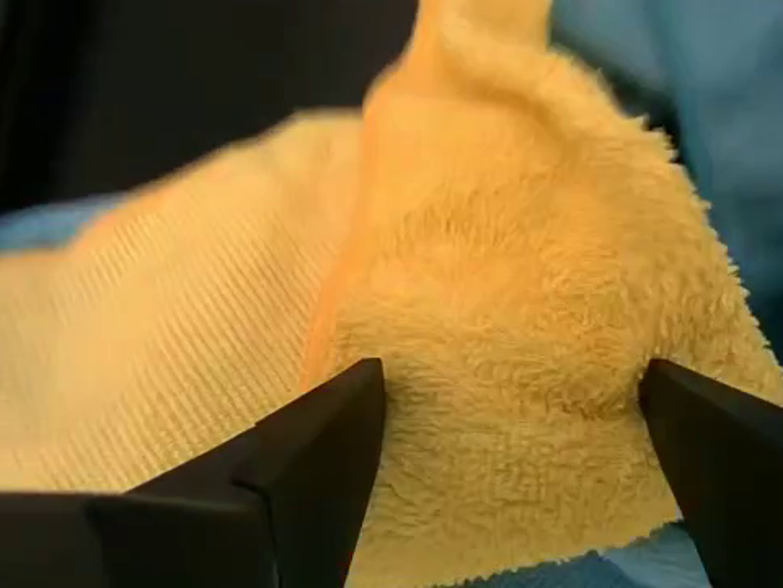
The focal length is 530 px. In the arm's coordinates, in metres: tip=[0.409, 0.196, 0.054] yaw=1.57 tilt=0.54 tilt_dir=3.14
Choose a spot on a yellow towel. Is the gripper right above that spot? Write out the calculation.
Yellow towel: pixel (460, 234)
Going straight down, the gripper lands at: (519, 391)
Error right in the picture: about -0.012 m
Error up in the picture: about 0.034 m
Picture right, in the arm's axes = (cos(yaw), sin(yaw)) = (cos(1.57), sin(1.57)) = (0.001, 1.000)
Picture up, in the arm's axes = (-sin(yaw), cos(yaw)) = (-1.000, 0.001)
Move = error right * picture right + error up * picture up = -0.012 * (0.001, 1.000) + 0.034 * (-1.000, 0.001) = (-0.034, -0.012) m
New position = tip + move = (0.409, 0.196) + (-0.034, -0.012) = (0.375, 0.184) m
Distance to move = sqrt((-0.034)^2 + (-0.012)^2) = 0.036 m
Lined up (within 0.02 m)? 0.036 >= 0.02, so no
